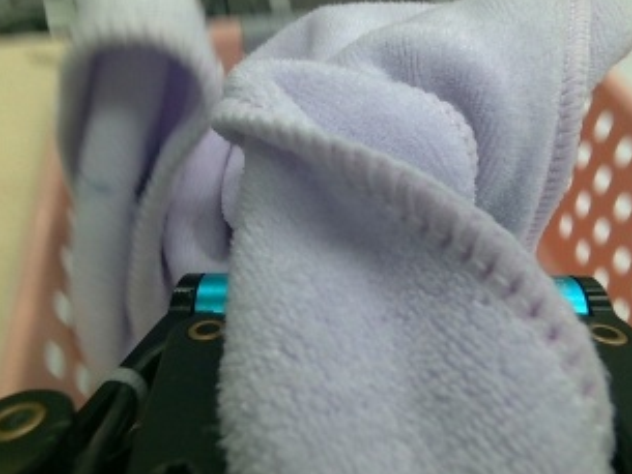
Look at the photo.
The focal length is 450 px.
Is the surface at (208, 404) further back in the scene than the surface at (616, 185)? No.
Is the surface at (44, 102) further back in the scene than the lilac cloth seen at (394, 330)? Yes.
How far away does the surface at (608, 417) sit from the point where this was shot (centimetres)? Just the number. 5.9
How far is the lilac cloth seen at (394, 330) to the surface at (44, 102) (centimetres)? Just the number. 33.0
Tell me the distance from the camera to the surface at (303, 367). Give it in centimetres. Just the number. 6.1
